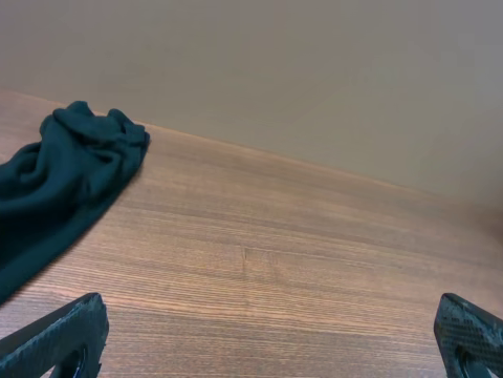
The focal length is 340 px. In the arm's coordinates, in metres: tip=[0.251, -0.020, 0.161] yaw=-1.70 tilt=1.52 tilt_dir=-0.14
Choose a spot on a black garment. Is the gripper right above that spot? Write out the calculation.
Black garment: pixel (18, 208)
Going straight down, the gripper lands: below the image
Gap right in the image ≈ -0.176 m
Gap up in the image ≈ 0.165 m
Image right, in the arm's axes = (cos(yaw), sin(yaw)) = (cos(-1.70), sin(-1.70)) = (-0.129, -0.992)
Image up, in the arm's axes = (-sin(yaw), cos(yaw)) = (0.992, -0.129)
Move = gap right × image right + gap up × image up = -0.176 × (-0.129, -0.992) + 0.165 × (0.992, -0.129) = (0.186, 0.153) m
New position = tip + move = (0.251, -0.020) + (0.186, 0.153) = (0.437, 0.133) m
Length of the move = √(0.186² + 0.153²) = 0.241 m
Lined up (within 0.02 m)? 0.241 ≥ 0.02, so no
